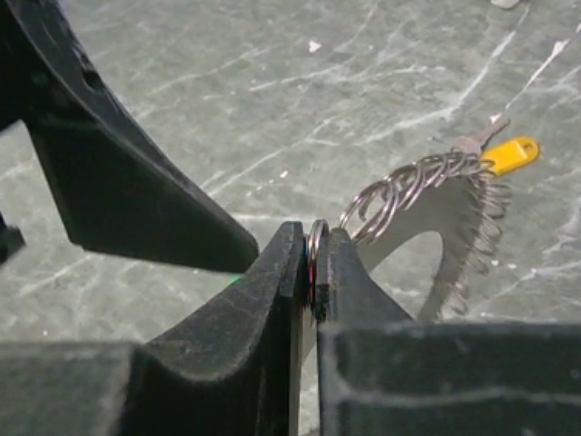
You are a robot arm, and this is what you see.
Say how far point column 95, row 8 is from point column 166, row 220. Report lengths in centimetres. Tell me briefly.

Straight line: 54.1 centimeters.

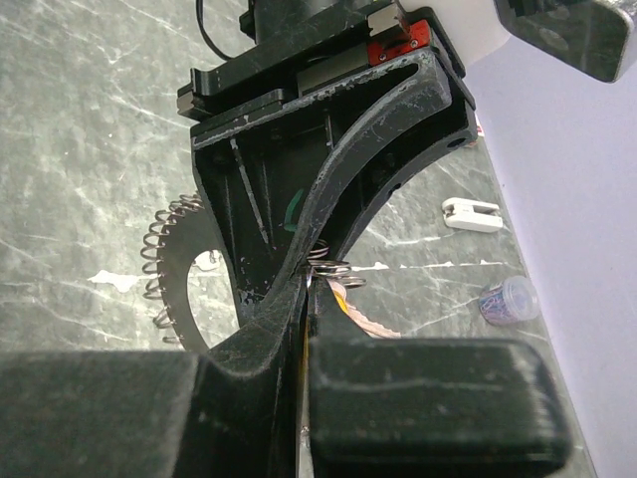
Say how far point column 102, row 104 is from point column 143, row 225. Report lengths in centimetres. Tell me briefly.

Straight line: 14.0 centimeters.

